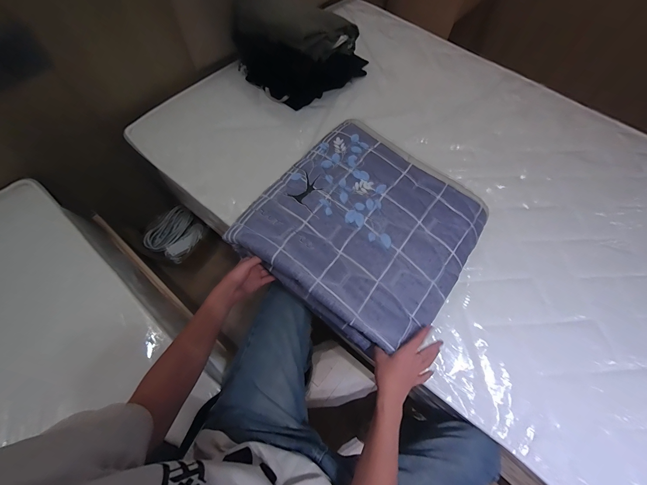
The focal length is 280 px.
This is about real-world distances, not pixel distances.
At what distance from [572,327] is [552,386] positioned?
145 mm

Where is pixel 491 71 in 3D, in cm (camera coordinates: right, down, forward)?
(62.9, -64.3, 104.6)

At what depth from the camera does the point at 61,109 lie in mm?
790

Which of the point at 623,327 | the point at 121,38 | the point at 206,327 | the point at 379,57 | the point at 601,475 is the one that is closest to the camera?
the point at 206,327

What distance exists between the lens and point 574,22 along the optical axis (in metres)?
1.31

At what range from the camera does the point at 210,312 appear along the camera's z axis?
19.79 inches

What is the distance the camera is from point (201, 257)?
1.17 m

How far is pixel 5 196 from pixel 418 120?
3.873 feet

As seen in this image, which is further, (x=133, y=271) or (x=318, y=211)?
(x=133, y=271)

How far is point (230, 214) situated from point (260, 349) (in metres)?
0.36

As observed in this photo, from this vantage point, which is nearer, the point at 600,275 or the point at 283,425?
the point at 283,425

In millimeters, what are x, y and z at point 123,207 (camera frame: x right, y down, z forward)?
(-812, -143, 1130)

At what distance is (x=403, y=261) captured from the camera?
0.58 metres

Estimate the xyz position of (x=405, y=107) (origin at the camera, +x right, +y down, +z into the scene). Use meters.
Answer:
(0.280, -0.458, 0.948)

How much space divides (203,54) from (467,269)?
120.3 centimetres

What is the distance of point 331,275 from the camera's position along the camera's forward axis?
544mm

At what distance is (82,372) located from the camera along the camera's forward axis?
1.884 ft

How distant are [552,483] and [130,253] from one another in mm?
1205

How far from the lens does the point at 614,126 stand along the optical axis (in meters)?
0.89

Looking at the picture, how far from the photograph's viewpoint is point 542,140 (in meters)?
0.86

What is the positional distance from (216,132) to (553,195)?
1.00 metres

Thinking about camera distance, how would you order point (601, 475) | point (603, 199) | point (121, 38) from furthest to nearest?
1. point (121, 38)
2. point (603, 199)
3. point (601, 475)
